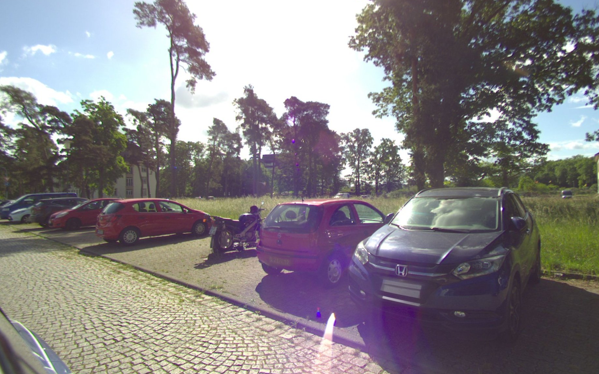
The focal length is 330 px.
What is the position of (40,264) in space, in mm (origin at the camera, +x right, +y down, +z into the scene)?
(-6180, 1795, 7737)

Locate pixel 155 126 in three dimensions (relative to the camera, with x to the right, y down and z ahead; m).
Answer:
(-24.84, -10.15, 56.06)

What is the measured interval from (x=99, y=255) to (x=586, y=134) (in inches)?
2011

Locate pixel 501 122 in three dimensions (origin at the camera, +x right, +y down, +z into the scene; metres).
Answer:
(15.69, -4.88, 25.30)

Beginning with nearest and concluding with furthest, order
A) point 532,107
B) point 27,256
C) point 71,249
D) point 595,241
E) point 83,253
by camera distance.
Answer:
point 595,241, point 27,256, point 83,253, point 71,249, point 532,107

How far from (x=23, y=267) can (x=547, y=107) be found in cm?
3275

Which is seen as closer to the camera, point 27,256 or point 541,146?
point 27,256

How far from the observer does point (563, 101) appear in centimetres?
2874

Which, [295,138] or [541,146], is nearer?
[541,146]

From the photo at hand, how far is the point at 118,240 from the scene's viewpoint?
999 centimetres

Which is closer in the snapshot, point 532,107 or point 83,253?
point 83,253

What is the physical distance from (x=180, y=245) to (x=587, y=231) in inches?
424

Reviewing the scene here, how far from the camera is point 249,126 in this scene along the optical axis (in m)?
58.5

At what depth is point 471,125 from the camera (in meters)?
29.1

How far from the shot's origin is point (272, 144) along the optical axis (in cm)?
6394

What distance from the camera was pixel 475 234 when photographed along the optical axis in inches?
145

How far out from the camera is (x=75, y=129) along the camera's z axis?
1784 inches

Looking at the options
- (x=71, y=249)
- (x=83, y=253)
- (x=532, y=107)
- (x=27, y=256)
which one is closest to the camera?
(x=27, y=256)

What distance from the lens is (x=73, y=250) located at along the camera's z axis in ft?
34.3

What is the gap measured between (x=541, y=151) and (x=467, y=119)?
5.74 meters

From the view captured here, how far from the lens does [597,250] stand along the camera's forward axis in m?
6.10

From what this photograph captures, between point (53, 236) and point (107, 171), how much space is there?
5026 cm

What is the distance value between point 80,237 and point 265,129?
152 ft
